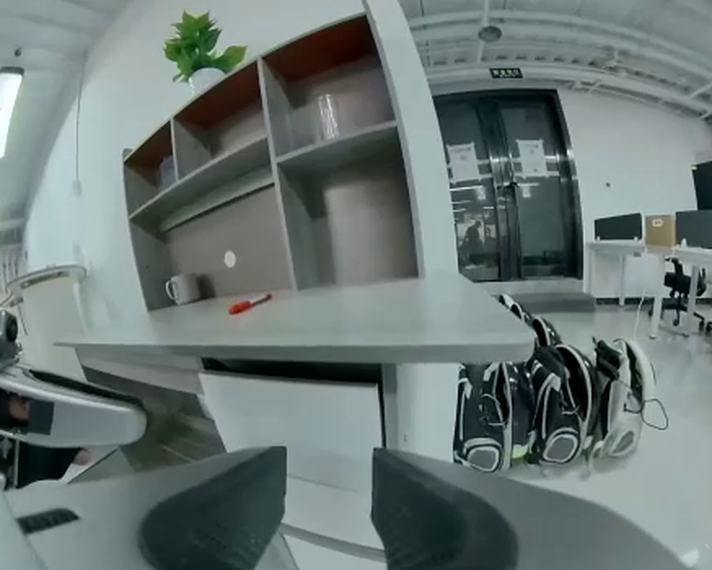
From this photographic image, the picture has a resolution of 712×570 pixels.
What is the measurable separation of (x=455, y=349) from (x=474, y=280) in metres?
3.13

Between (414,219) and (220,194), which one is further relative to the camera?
(220,194)

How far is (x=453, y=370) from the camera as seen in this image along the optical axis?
0.55 metres

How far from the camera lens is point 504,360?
111mm

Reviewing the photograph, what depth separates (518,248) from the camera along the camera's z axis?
2.73 meters

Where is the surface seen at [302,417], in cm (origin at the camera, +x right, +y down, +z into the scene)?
(-4.8, 12.0, 19.8)

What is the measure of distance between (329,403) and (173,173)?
0.78 metres

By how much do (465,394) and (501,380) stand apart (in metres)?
0.12

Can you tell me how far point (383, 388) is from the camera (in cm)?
17.8

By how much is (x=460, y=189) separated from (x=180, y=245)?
9.739 feet

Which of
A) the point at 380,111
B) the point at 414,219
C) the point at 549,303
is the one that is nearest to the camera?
the point at 414,219

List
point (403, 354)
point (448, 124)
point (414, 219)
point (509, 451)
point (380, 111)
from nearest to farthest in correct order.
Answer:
point (403, 354), point (414, 219), point (380, 111), point (509, 451), point (448, 124)

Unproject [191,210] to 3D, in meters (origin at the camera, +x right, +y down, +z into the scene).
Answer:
(-0.518, -0.257, 0.692)

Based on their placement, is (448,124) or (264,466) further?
(448,124)

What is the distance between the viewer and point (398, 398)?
180mm

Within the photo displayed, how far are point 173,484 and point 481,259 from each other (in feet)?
10.66

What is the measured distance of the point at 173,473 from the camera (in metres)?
0.05

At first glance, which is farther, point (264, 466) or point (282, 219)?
point (282, 219)

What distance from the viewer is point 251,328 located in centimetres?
21.0

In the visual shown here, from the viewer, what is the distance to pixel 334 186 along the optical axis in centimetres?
57.3

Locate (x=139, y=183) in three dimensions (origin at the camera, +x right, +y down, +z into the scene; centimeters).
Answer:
(-73.9, -39.5, 66.6)

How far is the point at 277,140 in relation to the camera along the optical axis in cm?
48.1

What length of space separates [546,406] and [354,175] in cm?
86.2
